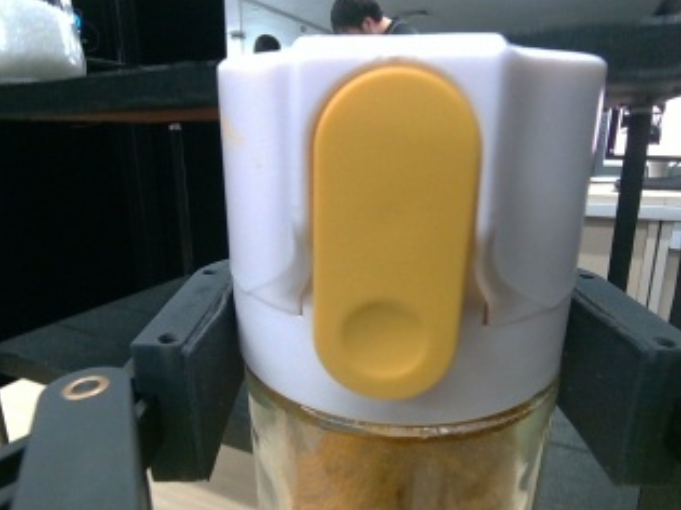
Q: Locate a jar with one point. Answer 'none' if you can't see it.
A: [398, 474]
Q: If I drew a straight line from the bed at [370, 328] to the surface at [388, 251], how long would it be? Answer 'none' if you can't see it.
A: none
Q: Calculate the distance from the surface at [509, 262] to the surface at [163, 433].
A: 0.060 m
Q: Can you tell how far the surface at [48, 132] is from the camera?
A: 1.321 m
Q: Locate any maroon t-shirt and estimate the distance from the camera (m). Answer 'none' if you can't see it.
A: none
